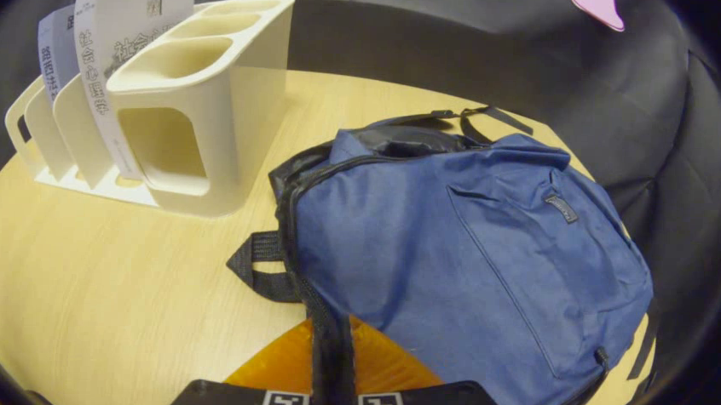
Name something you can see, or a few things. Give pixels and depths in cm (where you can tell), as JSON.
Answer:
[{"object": "bookshelf", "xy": [191, 137]}, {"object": "worktop", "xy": [114, 299], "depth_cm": 17.3}, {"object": "blue schoolbag", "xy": [472, 273]}]

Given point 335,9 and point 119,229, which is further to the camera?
point 335,9

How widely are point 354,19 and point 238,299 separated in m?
0.571

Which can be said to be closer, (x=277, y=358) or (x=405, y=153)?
(x=277, y=358)

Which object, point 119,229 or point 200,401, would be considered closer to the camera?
point 200,401

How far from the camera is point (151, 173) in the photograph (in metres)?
0.208

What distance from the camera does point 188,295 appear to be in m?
0.203

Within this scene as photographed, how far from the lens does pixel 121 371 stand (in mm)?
130

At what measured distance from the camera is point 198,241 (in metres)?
0.241

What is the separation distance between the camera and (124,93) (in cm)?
12.2

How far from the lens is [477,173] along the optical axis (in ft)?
0.928

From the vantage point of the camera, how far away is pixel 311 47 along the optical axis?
1.673 feet

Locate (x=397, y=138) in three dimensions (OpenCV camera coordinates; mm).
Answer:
(42, -81, 303)

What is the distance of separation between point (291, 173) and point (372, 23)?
1.393 ft

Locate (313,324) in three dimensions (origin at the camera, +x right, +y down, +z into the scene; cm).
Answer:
(-2.2, 6.7, 12.3)

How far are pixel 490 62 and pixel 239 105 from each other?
1.773ft

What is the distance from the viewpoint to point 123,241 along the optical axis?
0.712ft

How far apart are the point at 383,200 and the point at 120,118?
227 millimetres
